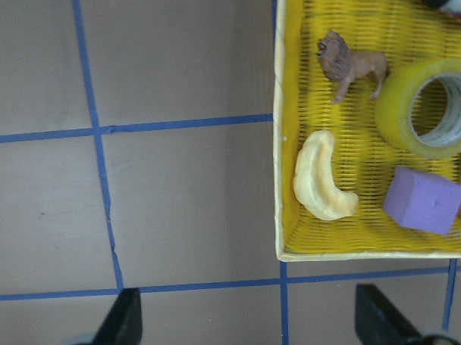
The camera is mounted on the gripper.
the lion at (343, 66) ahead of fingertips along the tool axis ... 24.9 centimeters
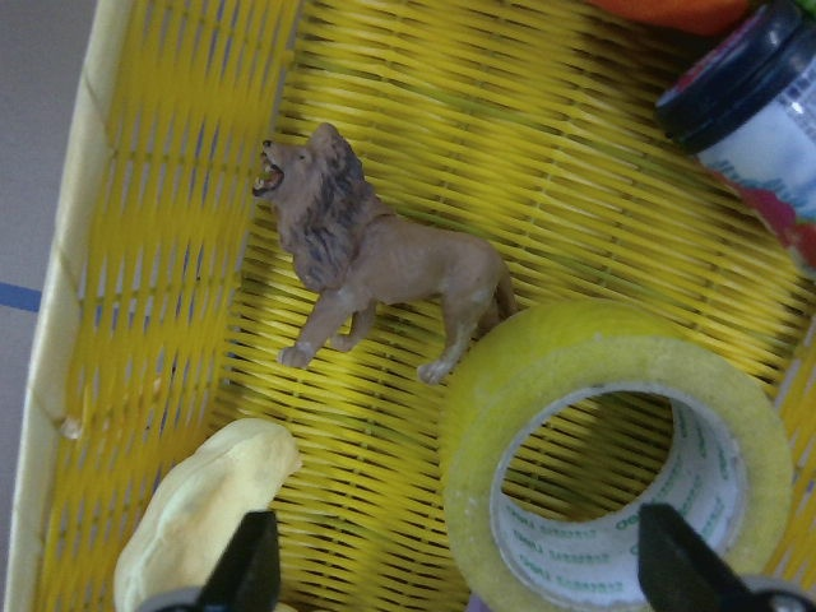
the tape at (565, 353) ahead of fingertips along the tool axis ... 2.4 centimeters
